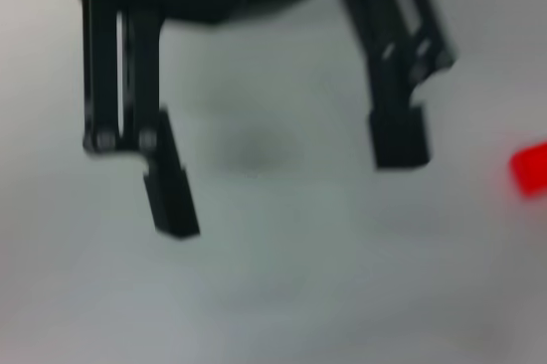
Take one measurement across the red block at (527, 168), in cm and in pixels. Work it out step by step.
Real size ≈ 2.0 cm
Edges: (527, 146), (527, 198)
Size in pixels = 198 − 146 = 52 px
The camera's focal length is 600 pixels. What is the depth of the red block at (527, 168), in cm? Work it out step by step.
Depth = focal length × real size ÷ size in pixels = 600 × 2.0 ÷ 52 = 23.1 cm
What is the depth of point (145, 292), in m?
0.23
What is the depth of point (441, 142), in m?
0.24
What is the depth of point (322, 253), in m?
0.23
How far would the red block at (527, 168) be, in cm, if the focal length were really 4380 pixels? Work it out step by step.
Depth = focal length × real size ÷ size in pixels = 4380 × 2.0 ÷ 52 = 168.5 cm
